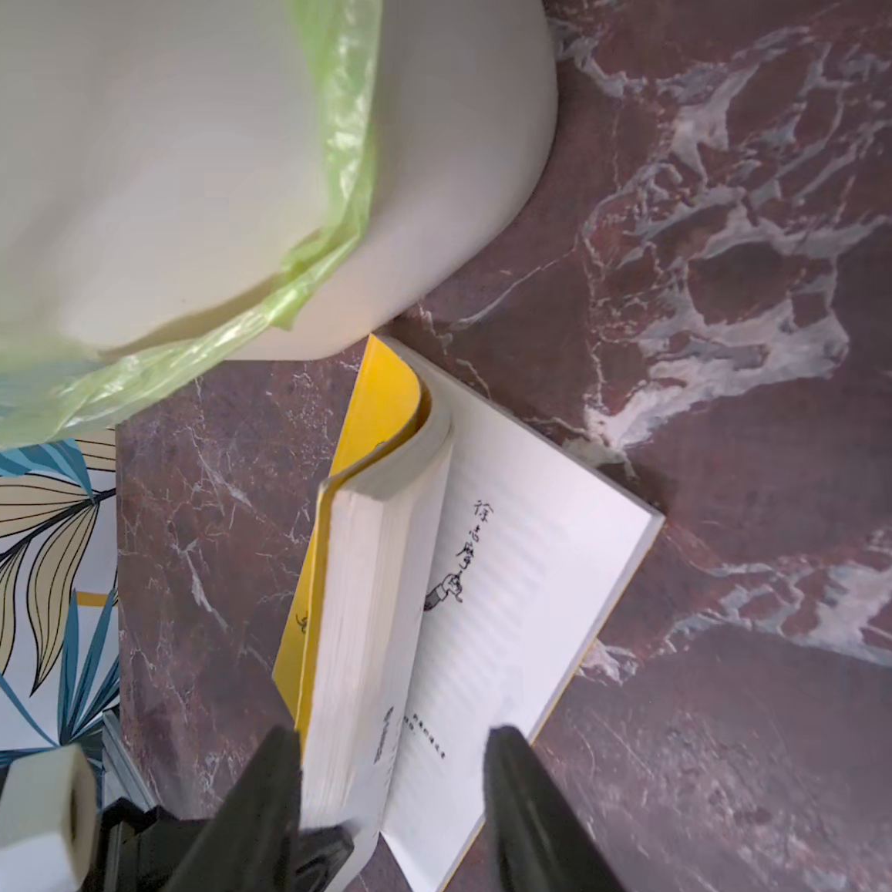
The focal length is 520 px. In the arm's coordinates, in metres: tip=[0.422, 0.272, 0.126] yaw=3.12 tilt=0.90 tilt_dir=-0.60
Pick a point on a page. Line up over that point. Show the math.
Page: at (543, 531)
Going straight down, the gripper lands at: (640, 614)
Offset right in the image ≈ -0.033 m
Offset up in the image ≈ 0.023 m
Image right, in the arm's axes = (cos(yaw), sin(yaw)) = (cos(3.12), sin(3.12)) = (-1.000, 0.022)
Image up, in the arm's axes = (-sin(yaw), cos(yaw)) = (-0.022, -1.000)
Move = offset right · image right + offset up · image up = -0.033 · (-1.000, 0.022) + 0.023 · (-0.022, -1.000) = (0.032, -0.024) m
Target = tip + move = (0.422, 0.272) + (0.032, -0.024) = (0.454, 0.248) m
Length of the move = √(0.032² + (-0.024)²) = 0.040 m
Already lined up (within 0.02 m)? 0.040 ≥ 0.02, so no
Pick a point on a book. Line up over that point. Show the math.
Book: at (476, 553)
Going straight down, the gripper lands at: (640, 614)
Offset right in the image ≈ -0.065 m
Offset up in the image ≈ 0.011 m
Image right, in the arm's axes = (cos(yaw), sin(yaw)) = (cos(3.12), sin(3.12)) = (-1.000, 0.022)
Image up, in the arm's axes = (-sin(yaw), cos(yaw)) = (-0.022, -1.000)
Move = offset right · image right + offset up · image up = -0.065 · (-1.000, 0.022) + 0.011 · (-0.022, -1.000) = (0.065, -0.012) m
Target = tip + move = (0.422, 0.272) + (0.065, -0.012) = (0.487, 0.260) m
Length of the move = √(0.065² + (-0.012)²) = 0.066 m
Already lined up (within 0.02 m)? 0.066 ≥ 0.02, so no
